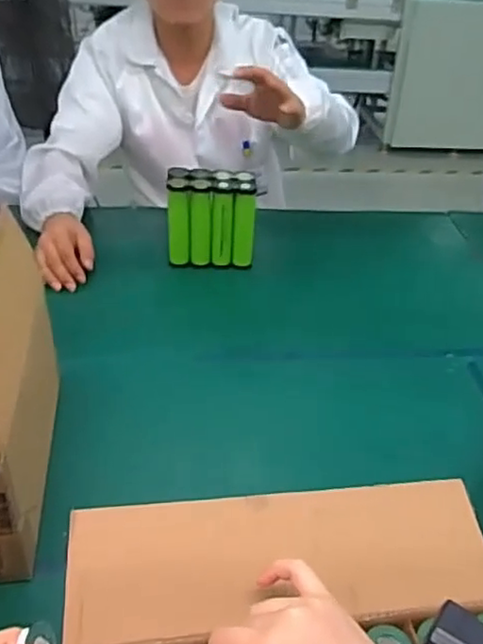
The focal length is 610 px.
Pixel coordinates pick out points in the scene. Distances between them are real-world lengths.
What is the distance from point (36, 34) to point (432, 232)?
45.07 inches

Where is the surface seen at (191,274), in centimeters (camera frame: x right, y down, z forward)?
(-8.2, -7.7, 103.4)

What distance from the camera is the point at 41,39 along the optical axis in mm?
1660

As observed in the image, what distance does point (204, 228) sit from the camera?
0.991 m

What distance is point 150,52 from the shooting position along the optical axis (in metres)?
1.236

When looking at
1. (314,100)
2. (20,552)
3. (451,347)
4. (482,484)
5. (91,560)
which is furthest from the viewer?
(451,347)

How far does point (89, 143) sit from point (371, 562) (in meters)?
1.018

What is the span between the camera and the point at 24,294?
615 mm

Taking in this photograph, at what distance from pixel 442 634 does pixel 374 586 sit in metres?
0.072

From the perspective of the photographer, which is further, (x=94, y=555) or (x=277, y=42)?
(x=277, y=42)

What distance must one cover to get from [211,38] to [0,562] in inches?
40.59

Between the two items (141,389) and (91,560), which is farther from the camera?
(141,389)

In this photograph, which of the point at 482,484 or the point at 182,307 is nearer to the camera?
the point at 482,484

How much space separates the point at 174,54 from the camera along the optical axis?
1.228 meters

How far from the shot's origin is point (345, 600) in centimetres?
39.0

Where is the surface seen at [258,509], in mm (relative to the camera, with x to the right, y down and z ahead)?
(12, 132, 424)

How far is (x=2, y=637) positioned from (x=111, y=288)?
0.697m

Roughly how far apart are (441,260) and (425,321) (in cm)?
12.3

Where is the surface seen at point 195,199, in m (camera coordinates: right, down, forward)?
(-0.069, -0.185, 0.965)

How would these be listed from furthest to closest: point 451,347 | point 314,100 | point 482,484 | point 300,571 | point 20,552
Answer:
1. point 451,347
2. point 314,100
3. point 482,484
4. point 20,552
5. point 300,571

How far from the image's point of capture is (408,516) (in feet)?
1.412

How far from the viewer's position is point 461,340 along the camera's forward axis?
1.190 meters

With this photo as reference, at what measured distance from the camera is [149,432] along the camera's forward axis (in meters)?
0.727
